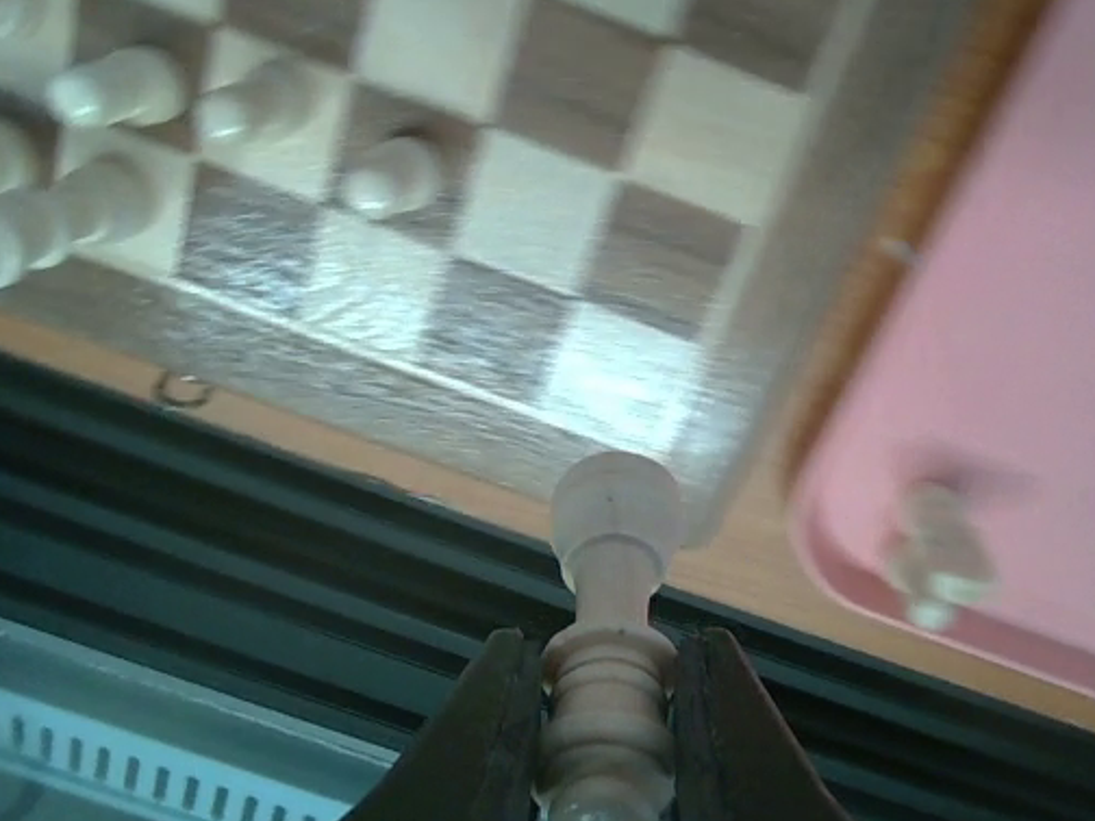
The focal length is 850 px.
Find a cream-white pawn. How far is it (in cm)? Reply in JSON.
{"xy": [135, 85], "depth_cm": 17.3}
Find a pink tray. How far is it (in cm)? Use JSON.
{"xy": [1083, 359], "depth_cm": 21.7}
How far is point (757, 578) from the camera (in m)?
0.253
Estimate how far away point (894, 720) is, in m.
0.273
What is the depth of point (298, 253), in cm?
19.9
